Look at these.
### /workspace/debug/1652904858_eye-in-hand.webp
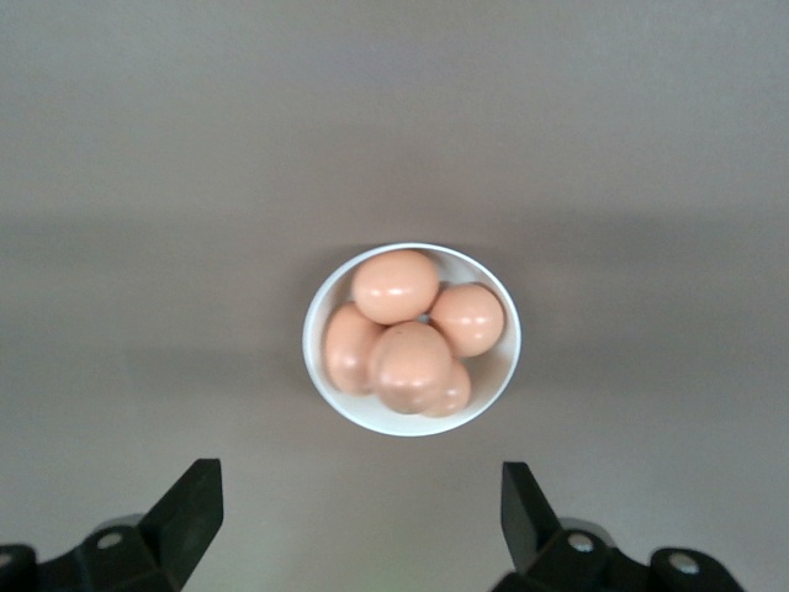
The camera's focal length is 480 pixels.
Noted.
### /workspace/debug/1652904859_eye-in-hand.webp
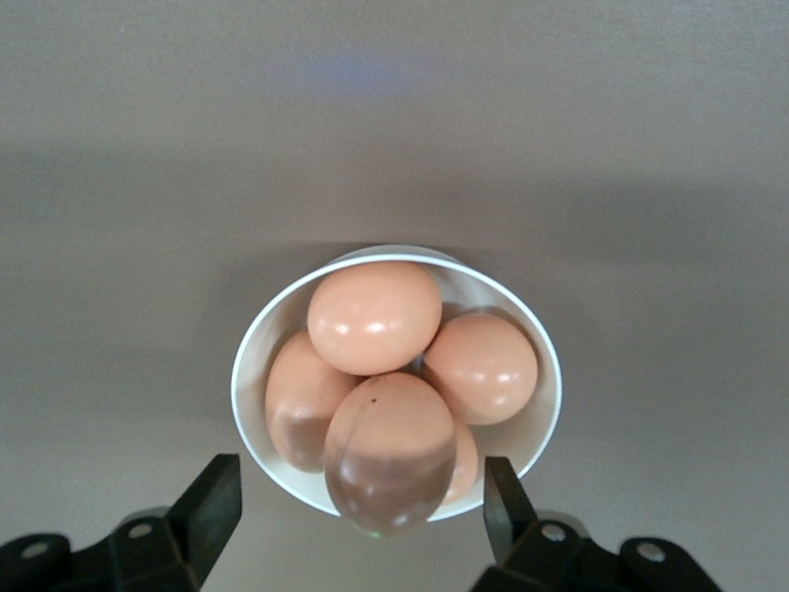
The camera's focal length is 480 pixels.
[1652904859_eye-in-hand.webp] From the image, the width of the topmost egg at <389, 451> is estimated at 0.043 m.
